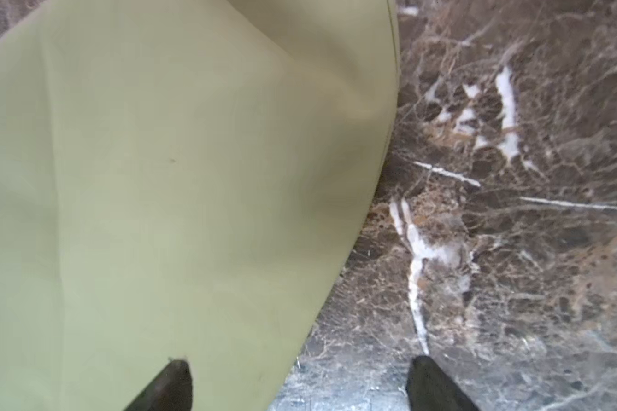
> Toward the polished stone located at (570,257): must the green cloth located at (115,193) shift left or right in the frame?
right
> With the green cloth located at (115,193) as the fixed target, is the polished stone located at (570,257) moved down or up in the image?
up
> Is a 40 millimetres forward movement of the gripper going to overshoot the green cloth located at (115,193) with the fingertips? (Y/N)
N
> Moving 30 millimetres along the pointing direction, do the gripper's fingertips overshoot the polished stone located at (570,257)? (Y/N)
N
